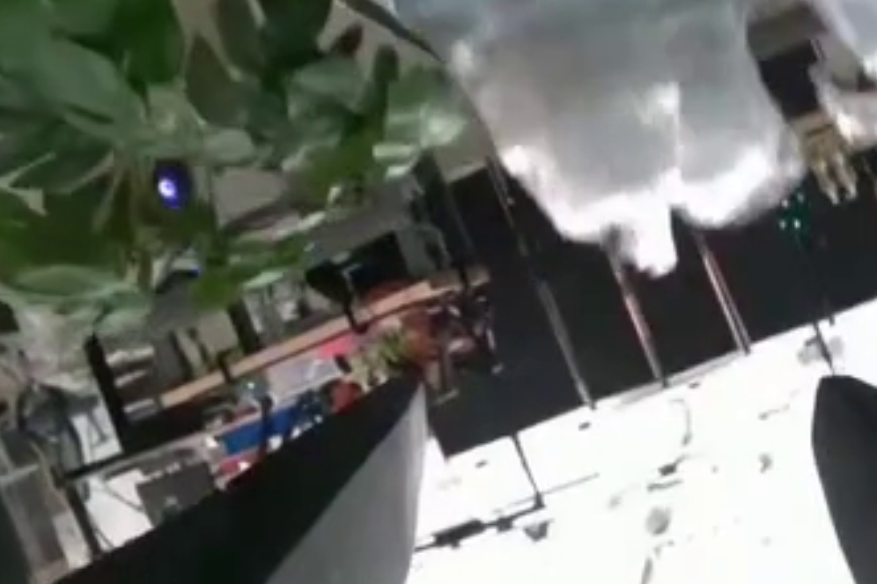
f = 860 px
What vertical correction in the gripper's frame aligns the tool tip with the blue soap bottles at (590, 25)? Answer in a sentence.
The gripper's vertical error to the blue soap bottles at (590, 25), expressed in its own frame, is 4.4 cm up.
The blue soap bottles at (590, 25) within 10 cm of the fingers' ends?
Yes.
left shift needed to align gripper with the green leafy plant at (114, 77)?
Yes.
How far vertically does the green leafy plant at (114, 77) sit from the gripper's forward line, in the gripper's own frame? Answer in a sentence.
The green leafy plant at (114, 77) is 2.6 cm up.
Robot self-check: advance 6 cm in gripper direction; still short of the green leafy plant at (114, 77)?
Yes.
